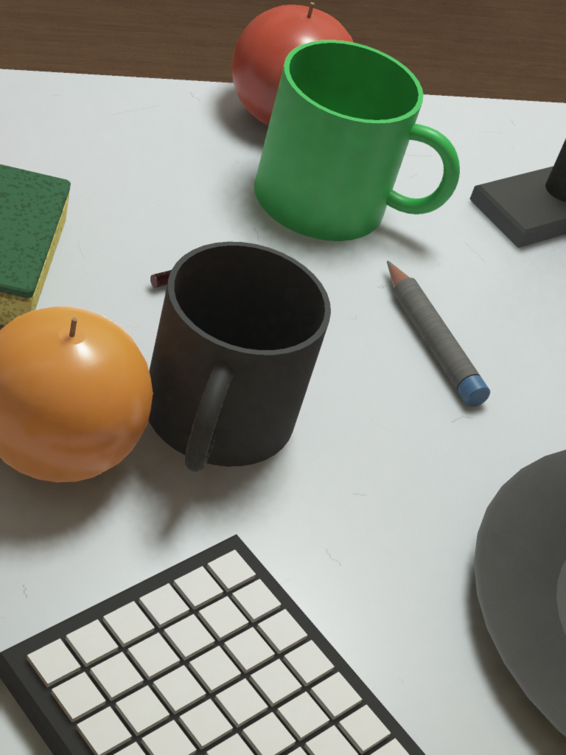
distance from pixel (222, 55) to the marker near (438, 338) (cm): 162.1
camera-to-mug near (340, 154) distance (cm): 78.5
the marker near (438, 338) camera distance (cm): 76.8
pixel (385, 714) camera range (cm): 58.4
depth gap pixel (245, 17) vs pixel (318, 352) (cm): 173.5
range to pixel (464, 161) (cm): 92.5
